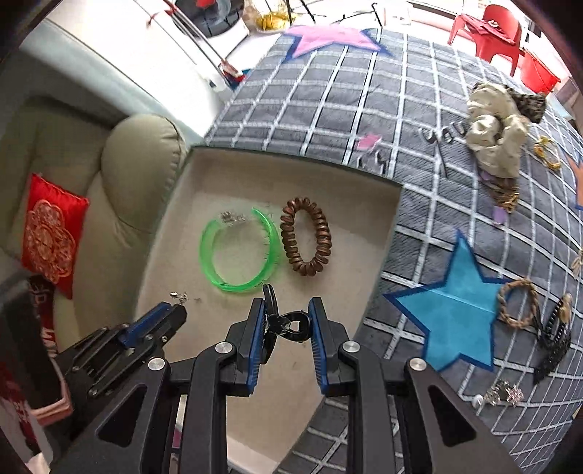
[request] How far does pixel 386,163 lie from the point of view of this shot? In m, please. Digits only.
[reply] 0.178
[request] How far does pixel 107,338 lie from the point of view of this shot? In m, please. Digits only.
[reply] 0.129
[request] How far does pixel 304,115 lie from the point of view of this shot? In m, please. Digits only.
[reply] 0.213
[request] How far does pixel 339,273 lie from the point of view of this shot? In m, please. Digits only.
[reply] 0.175
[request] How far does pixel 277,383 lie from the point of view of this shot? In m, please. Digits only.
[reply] 0.175
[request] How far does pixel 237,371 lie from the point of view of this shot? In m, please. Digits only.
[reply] 0.069
